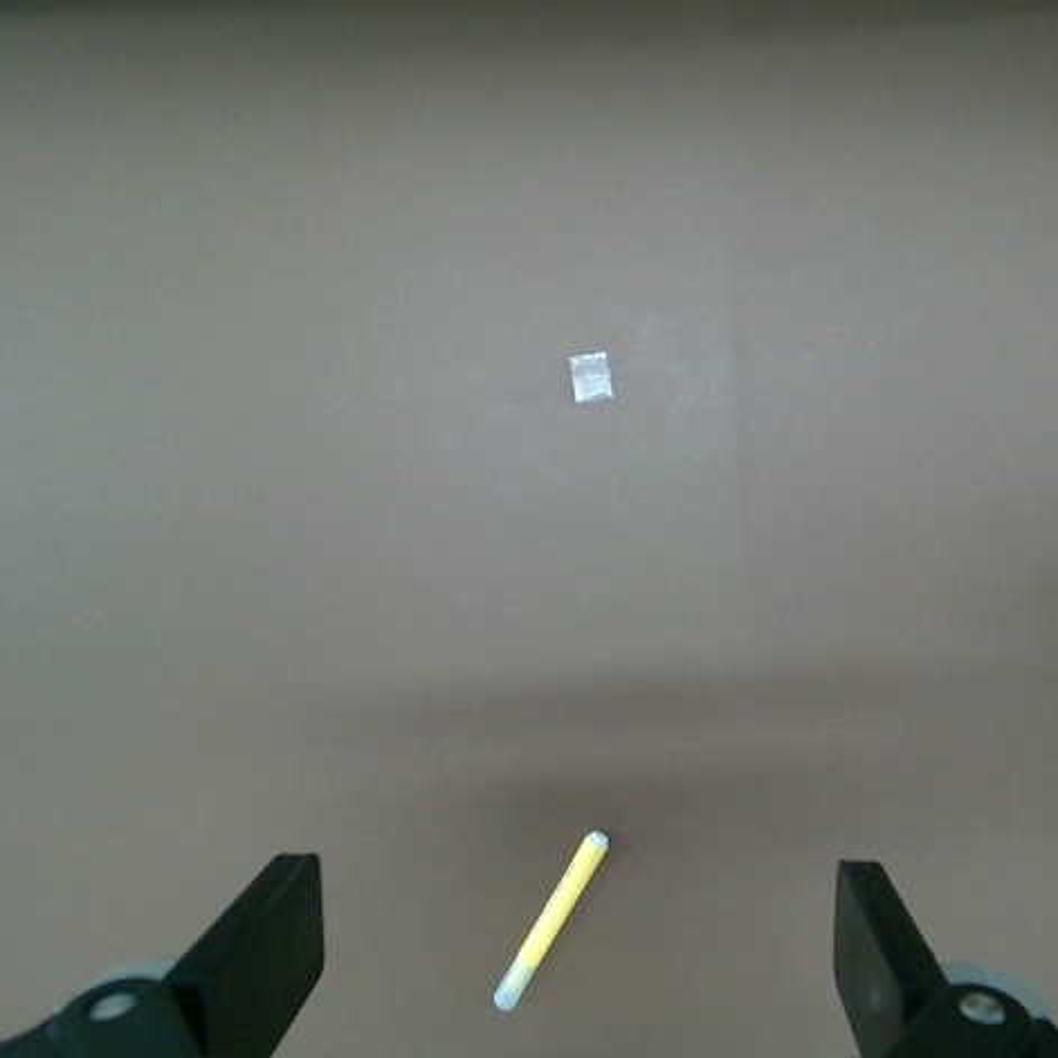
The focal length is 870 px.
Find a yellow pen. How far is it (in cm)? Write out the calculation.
Location: (549, 922)
Endpoints: (499, 1009), (602, 832)
Span in the image = sqrt((602 - 499)**2 + (1009 - 832)**2) = 205 px
Physical span ~ 13.8 cm
Distance from the camera = focal length * physical span / span in the image = 870 * 13.8 / 205 = 58.6 cm
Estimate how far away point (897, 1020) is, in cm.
11.4
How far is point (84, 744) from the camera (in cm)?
57.0
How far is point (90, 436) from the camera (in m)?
0.56
